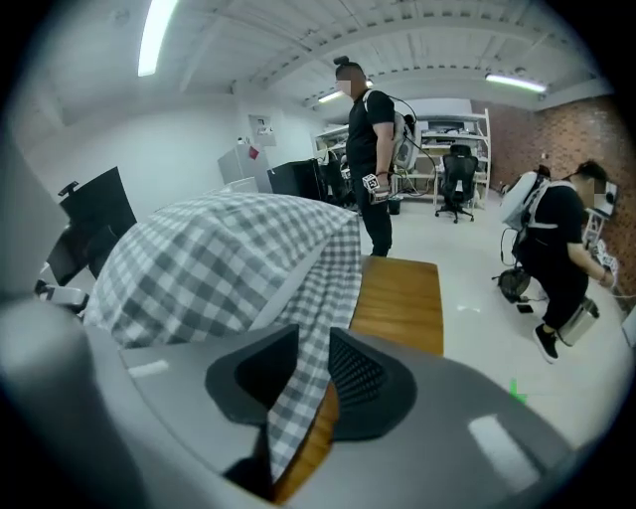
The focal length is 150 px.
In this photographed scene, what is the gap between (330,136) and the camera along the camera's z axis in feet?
11.036

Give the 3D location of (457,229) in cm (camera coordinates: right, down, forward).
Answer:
(188.5, -32.7, 158.4)

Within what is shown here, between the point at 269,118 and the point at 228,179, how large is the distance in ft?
5.084

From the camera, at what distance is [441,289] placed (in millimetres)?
954

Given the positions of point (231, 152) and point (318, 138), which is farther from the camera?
point (318, 138)

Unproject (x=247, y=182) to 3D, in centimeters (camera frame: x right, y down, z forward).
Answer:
(-66.0, -67.8, 129.1)

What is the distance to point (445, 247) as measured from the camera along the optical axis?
4.436 feet

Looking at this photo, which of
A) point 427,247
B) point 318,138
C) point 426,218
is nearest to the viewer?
point 427,247

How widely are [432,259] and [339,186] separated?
152.7 cm

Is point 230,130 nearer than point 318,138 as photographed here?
Yes

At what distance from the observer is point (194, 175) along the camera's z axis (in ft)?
5.089

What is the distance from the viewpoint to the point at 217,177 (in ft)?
5.885

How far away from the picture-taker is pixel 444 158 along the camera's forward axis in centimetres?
153.9

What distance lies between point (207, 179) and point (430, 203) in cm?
383.8

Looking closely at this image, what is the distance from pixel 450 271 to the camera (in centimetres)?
106.6

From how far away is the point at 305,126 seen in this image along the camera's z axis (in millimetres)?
2994

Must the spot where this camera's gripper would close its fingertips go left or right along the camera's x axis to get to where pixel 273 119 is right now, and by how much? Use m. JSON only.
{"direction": "left", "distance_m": 0.812}

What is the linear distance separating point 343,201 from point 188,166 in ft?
7.426

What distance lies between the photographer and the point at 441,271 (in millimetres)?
1095

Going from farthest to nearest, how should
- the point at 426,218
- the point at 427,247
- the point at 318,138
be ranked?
the point at 318,138, the point at 426,218, the point at 427,247

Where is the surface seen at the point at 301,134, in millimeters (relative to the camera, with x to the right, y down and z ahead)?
(-356, -2716, 2924)

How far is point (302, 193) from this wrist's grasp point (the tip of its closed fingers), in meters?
1.479

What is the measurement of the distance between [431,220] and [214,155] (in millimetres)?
3303

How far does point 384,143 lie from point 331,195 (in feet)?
4.936

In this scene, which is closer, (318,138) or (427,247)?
(427,247)

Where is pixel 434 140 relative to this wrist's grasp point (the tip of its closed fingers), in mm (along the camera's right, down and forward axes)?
(2456, -2406, 2116)
